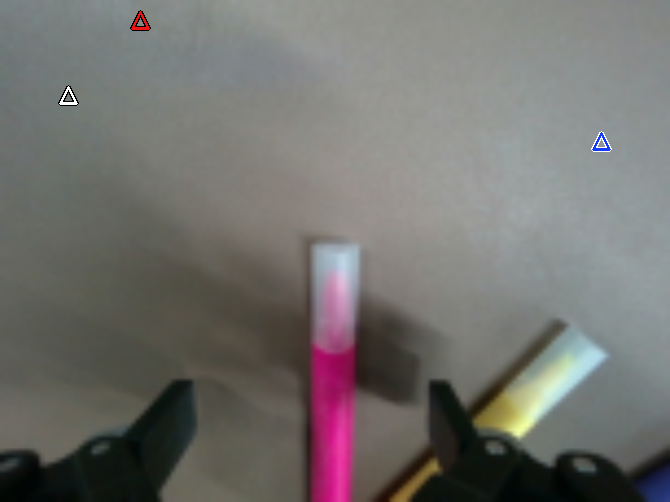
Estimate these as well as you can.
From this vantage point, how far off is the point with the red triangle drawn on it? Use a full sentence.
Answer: The estimated depth of the point with the red triangle drawn on it from the camera is 11.8 centimetres.
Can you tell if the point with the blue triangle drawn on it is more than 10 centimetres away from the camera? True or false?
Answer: true
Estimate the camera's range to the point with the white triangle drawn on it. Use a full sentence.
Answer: The camera sees the point with the white triangle drawn on it at a depth of 12.4 centimetres.
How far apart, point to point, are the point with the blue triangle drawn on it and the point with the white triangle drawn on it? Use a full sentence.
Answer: In the real scene, the point with the blue triangle drawn on it and the point with the white triangle drawn on it are separated by 16.8 centimetres, point to point.
